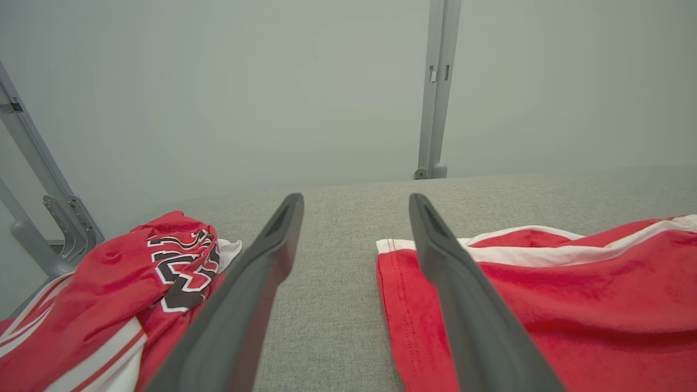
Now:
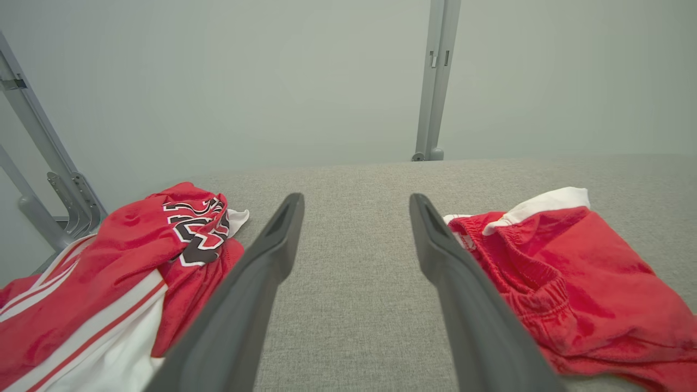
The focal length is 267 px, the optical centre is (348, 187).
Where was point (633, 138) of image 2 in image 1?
[641, 147]
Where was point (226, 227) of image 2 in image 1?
[216, 262]
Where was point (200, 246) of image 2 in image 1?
[184, 288]
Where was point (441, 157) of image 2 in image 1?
[444, 172]
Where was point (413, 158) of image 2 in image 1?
[415, 174]
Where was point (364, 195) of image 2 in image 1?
[365, 220]
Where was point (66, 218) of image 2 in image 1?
[62, 241]
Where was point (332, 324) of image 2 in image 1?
[332, 377]
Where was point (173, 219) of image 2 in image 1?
[157, 255]
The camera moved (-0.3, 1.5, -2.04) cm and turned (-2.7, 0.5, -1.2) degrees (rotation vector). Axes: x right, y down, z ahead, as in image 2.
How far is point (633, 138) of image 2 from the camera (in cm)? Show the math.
Same point in image 1: (641, 147)
Lens distortion: too large to triangulate
Depth by eye ~ 78.4 cm
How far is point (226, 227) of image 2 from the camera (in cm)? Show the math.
Same point in image 1: (216, 262)
Lens distortion: small
With the camera's turn undone = (216, 262) rotated by (2.7, -0.5, 1.2) degrees = (213, 246)
Shift in y = 246 - 227 = 19 px
Pixels from centre = 246 - 187 = 59 px
Depth = (focal length * move down - pixels from centre * move ahead) / shift = (267 * 1.5 - 59 * (-2.04)) / 19 = (400.5 - (-120.36)) / 19 = 520.86 / 19 = 27.4 cm
